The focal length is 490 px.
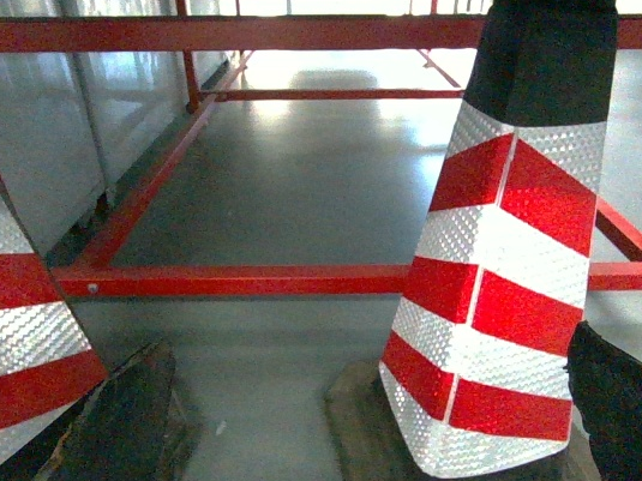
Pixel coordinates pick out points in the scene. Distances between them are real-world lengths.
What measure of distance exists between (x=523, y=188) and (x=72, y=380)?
0.52 m

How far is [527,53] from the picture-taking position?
15.80 inches

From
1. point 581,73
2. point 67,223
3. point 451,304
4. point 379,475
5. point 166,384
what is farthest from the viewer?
point 67,223

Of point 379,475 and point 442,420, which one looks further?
point 379,475

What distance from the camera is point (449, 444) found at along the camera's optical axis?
553 millimetres

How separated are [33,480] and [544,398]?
593 millimetres

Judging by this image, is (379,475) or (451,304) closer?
(451,304)

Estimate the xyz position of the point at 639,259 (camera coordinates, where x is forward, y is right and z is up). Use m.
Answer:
(0.941, 0.626, -0.038)

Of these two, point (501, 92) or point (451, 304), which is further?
point (451, 304)

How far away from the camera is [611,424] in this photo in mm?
86

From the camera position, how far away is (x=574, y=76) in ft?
1.34

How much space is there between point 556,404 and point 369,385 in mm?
306

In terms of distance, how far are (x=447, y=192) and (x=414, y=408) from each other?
0.27 meters

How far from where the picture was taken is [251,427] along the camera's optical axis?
0.75 m

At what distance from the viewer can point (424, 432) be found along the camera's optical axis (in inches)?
22.46

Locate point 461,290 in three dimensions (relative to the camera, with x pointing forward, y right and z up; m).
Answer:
(0.490, 0.142, -0.051)

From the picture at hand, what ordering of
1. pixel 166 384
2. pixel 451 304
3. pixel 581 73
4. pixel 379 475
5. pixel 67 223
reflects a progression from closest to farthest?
pixel 166 384, pixel 581 73, pixel 451 304, pixel 379 475, pixel 67 223

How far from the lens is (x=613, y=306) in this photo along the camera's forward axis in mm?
1009

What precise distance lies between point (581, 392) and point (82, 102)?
1.30m

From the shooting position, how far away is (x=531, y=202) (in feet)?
1.46

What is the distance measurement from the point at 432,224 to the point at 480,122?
140 mm

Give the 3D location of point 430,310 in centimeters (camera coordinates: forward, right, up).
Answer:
(56.1, 12.7, -8.1)

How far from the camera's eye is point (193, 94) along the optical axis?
205.2cm
